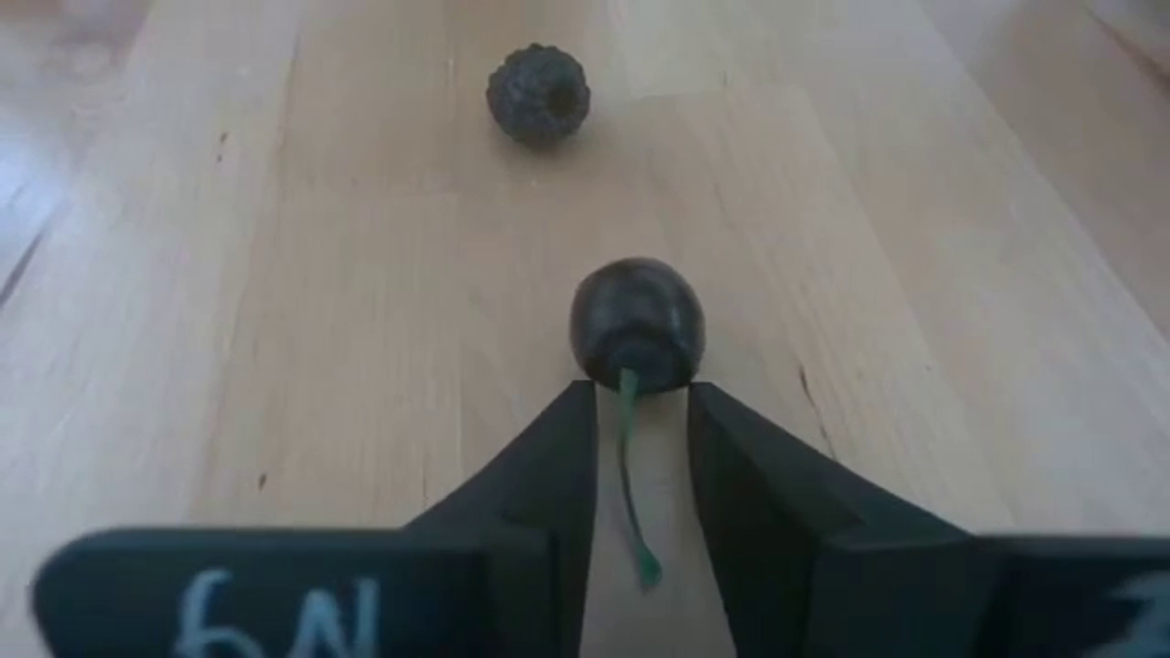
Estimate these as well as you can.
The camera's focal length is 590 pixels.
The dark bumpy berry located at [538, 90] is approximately two centimetres in width.
